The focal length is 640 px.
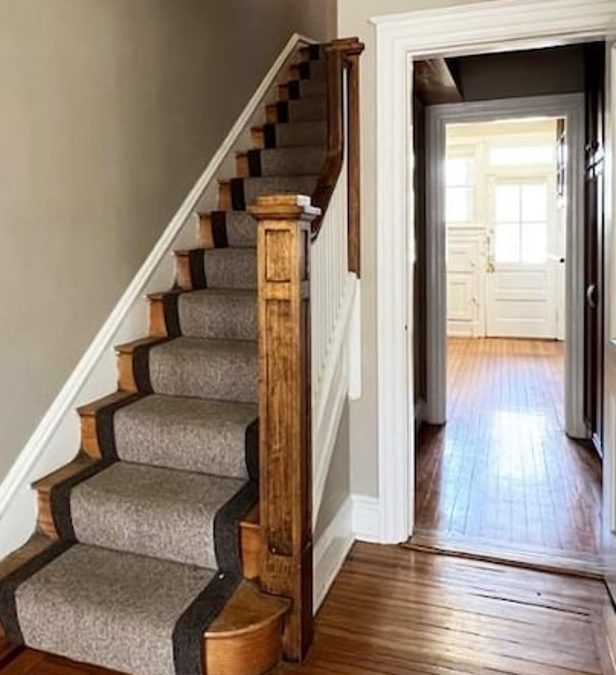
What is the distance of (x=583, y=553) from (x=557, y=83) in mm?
2914

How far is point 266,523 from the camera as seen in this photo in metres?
1.94

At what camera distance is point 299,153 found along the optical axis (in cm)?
368

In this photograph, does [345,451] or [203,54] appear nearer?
[345,451]

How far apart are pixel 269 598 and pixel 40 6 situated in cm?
208

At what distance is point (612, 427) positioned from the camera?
232 cm

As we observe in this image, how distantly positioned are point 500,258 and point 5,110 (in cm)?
761

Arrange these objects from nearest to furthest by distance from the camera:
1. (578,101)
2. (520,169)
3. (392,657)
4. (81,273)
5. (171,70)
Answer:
(392,657), (81,273), (171,70), (578,101), (520,169)

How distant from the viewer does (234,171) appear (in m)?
3.63

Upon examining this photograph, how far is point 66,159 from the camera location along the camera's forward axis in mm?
2284

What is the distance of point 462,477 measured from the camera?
138 inches

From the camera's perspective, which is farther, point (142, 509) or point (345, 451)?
point (345, 451)

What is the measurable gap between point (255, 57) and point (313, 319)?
2585 mm

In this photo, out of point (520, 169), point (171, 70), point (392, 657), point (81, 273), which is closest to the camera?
point (392, 657)

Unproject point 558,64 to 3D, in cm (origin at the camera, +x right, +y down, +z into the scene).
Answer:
(161, -176, 407)

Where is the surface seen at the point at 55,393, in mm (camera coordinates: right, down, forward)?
(-928, 204, 2328)

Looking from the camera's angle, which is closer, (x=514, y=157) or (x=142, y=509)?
(x=142, y=509)

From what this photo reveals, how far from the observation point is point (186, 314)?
9.47 ft

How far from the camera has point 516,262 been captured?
8.60m

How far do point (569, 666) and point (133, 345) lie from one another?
74.6 inches

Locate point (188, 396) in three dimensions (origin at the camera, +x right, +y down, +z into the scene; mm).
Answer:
(-488, 236, 2601)

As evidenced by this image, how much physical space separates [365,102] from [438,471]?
2044mm

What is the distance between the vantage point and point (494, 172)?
27.8 feet
